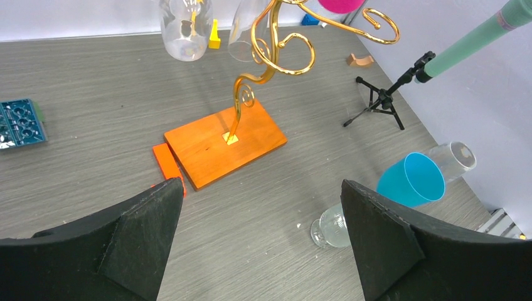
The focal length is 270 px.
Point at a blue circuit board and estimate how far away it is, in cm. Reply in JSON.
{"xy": [20, 122], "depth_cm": 39.6}
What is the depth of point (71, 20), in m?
0.53
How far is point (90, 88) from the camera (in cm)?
49.8
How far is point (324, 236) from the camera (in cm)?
45.2
